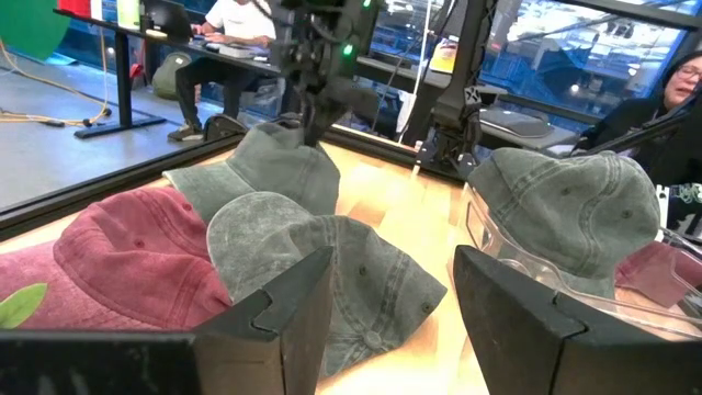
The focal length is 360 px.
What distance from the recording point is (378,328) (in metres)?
0.309

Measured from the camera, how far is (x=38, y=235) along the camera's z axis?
331 mm

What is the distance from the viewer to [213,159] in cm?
57.6

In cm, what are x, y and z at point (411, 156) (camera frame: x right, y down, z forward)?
(12.6, -9.8, 77.7)

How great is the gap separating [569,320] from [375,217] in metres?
0.454

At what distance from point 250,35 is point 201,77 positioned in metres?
0.402

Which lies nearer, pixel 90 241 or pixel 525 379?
pixel 525 379

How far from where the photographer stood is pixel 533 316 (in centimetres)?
6.8

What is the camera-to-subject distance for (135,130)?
259.2 cm

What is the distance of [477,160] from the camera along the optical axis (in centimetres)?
69.5

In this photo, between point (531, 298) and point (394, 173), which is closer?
point (531, 298)

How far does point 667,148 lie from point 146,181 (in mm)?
799

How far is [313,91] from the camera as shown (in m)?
0.434

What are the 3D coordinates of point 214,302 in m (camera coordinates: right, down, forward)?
(-0.104, 0.075, 0.263)

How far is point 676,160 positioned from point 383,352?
60.9 cm

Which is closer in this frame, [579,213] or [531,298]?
[531,298]

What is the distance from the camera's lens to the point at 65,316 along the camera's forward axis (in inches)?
8.62
